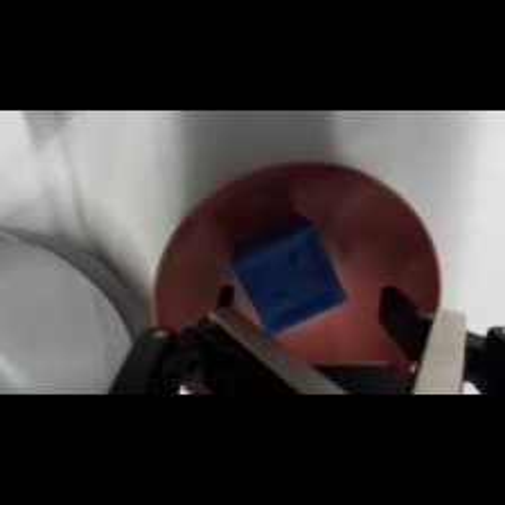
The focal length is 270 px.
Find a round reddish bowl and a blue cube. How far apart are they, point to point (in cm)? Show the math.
Round reddish bowl: at (377, 219), depth ≈ 17.4 cm
Blue cube: at (289, 273), depth ≈ 17.2 cm
Offset across the image ≈ 6.6 cm
Depth offset = 17.4 - 17.2 = 0.2 cm
Distance = √(offset across the image² + depth offset²) = √(6.6² + 0.2²) = 6.6 cm
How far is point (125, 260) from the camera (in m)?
0.208
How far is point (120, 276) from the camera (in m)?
0.211
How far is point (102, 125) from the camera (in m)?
0.184
